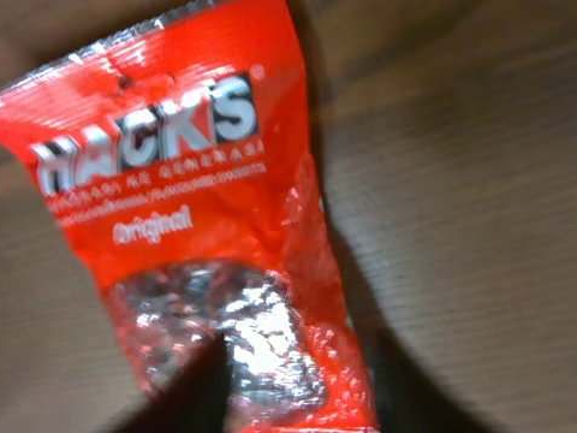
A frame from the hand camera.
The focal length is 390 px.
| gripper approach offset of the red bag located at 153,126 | 59 mm |
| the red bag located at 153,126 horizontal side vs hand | left |
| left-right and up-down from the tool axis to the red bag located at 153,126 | left by 48 mm, up by 44 mm |
